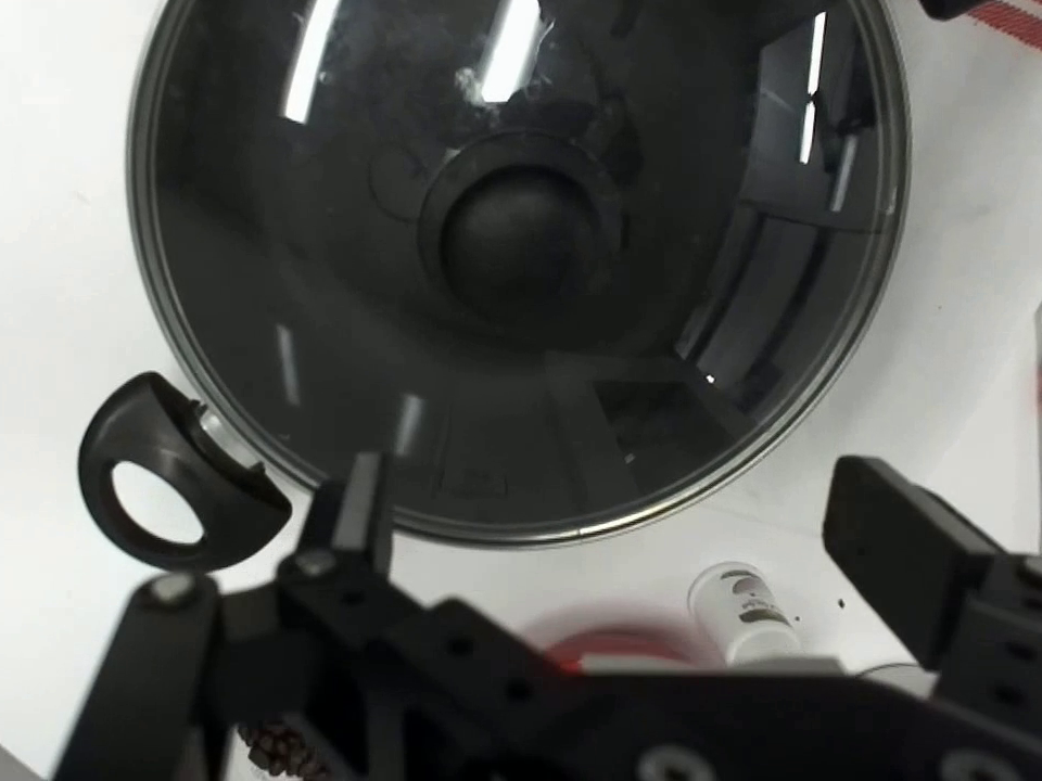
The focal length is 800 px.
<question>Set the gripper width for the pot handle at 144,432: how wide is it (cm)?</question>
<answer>5.2 cm</answer>
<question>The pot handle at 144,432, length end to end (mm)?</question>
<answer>79 mm</answer>
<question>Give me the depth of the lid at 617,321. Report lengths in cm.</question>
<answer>35.8 cm</answer>
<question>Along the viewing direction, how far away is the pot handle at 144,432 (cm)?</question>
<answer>29.3 cm</answer>
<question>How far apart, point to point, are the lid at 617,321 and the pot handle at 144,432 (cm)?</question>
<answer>20.3 cm</answer>
